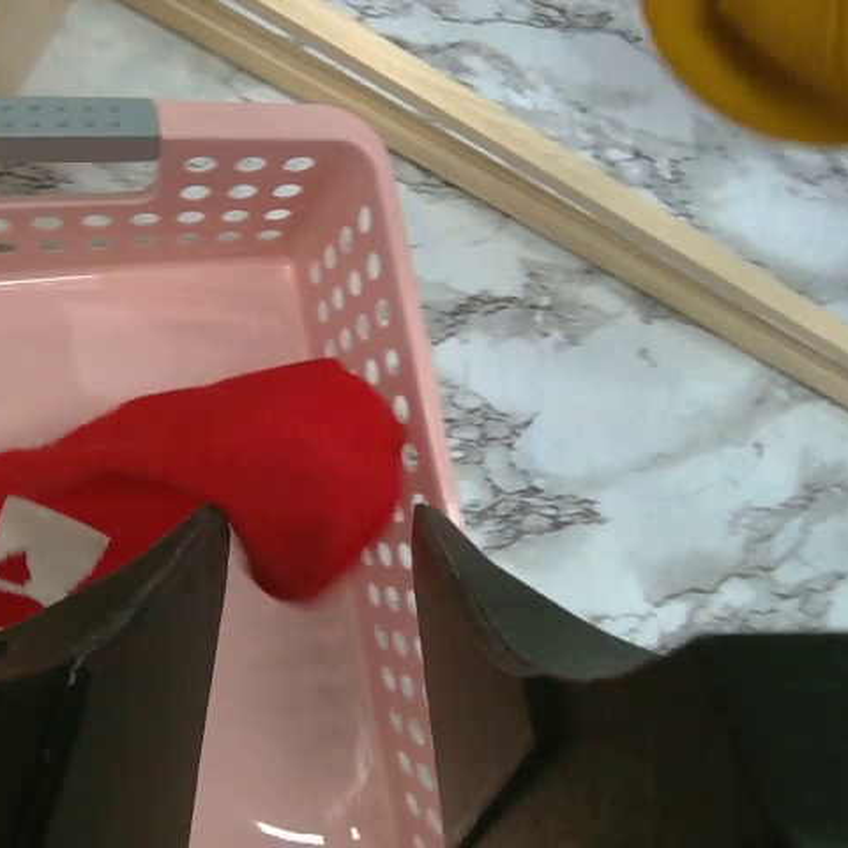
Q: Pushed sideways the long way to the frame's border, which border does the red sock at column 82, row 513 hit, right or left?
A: right
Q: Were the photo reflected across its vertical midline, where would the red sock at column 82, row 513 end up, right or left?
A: right
